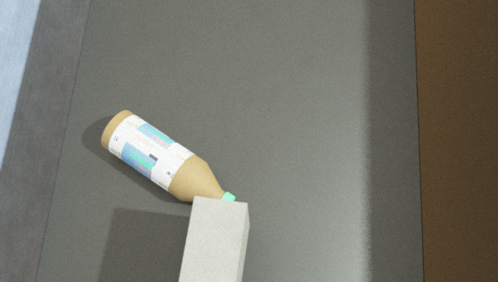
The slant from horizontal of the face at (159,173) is 40 deg.
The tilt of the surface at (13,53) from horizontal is 90 deg.
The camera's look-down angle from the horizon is 72 deg.
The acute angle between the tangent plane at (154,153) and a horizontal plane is 4 deg.
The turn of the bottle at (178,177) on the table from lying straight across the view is 34 deg.
